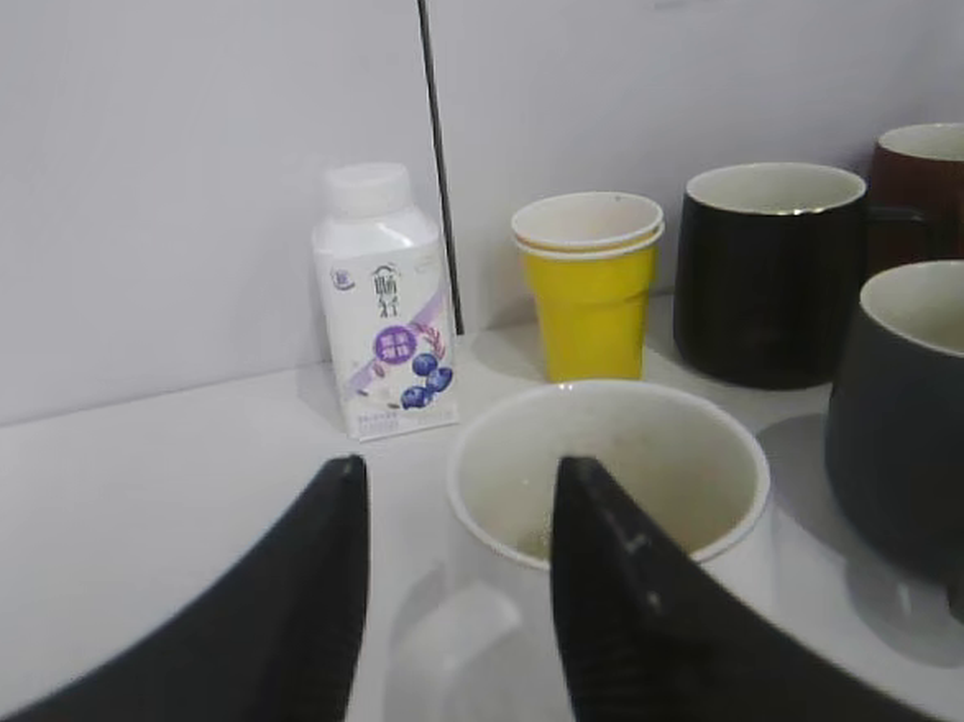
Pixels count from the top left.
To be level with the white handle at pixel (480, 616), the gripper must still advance 44 millimetres.
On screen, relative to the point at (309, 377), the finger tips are lower.
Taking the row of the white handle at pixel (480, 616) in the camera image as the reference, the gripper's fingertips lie above it.
